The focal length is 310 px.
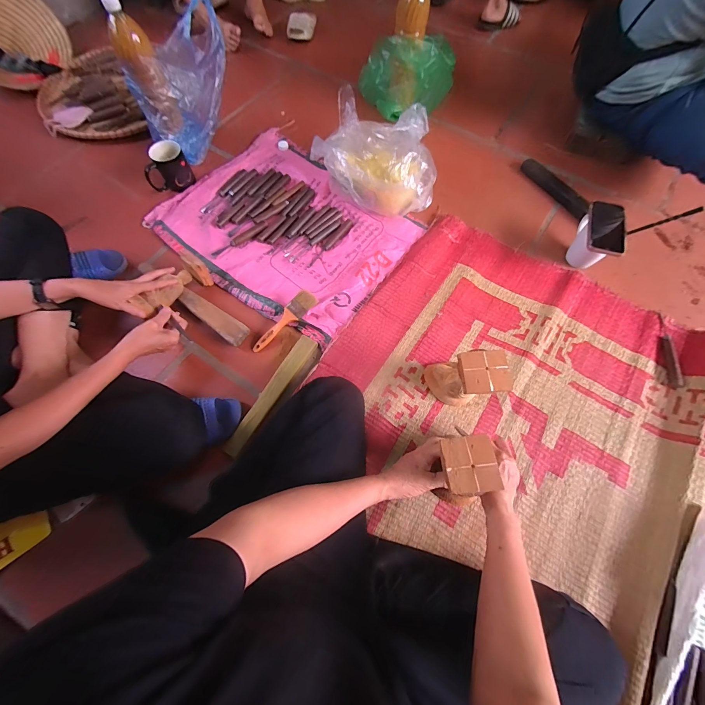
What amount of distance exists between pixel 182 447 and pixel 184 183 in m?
0.704

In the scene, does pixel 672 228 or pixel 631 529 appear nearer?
pixel 631 529

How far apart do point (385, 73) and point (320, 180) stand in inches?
14.98

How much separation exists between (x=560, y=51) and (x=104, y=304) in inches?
63.31

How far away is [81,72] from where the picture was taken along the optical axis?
1.017 metres

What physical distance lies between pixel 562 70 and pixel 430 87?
1.812ft

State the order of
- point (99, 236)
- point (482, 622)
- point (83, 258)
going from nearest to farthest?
point (482, 622) → point (83, 258) → point (99, 236)

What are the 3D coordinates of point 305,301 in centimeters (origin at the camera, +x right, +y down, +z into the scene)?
(-10.6, -11.4, 69.2)

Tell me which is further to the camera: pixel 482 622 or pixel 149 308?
pixel 149 308

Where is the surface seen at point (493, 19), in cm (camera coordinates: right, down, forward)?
(50.7, -119.8, 111.2)

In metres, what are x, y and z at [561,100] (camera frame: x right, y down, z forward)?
(0.673, -0.809, 0.994)

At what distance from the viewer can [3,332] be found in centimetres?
58.4

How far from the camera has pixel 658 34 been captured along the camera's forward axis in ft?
2.203

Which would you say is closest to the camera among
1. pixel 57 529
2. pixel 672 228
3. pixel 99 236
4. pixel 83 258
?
pixel 57 529

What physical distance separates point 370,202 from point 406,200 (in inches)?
3.65

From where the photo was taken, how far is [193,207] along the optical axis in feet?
2.736

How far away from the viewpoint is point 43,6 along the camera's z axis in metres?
0.991

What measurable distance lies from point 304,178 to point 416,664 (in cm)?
102.9

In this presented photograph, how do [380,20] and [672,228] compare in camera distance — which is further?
[380,20]

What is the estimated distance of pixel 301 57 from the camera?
1106 millimetres

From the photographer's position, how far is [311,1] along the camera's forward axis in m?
1.228

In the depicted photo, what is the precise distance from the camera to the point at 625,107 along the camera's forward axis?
0.775m

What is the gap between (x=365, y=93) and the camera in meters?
0.973
